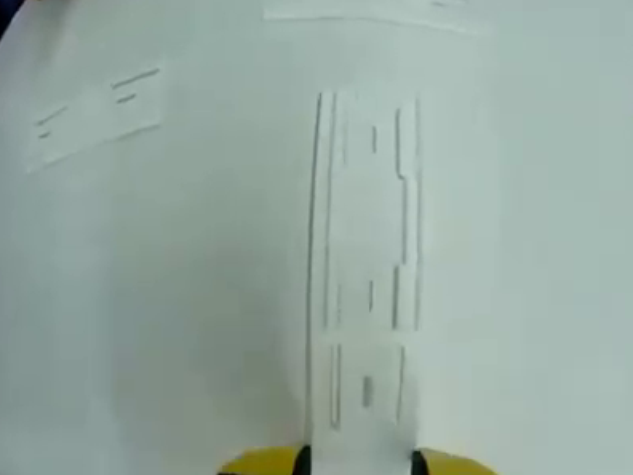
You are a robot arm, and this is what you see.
Q: Let me know whether point (499, 370) is farther from the camera than 70 mm.
A: yes
Q: Give me the range from the camera to point (424, 288). Tell me briefly.
A: Somewhere near 112 mm.
Q: Any idea how far point (378, 434) is from point (587, 474)? Tell me briefly.
A: That's roughly 116 mm.
Q: I'd like the distance from the camera to point (576, 71). Tell me briefly.
A: It's roughly 121 mm from the lens.
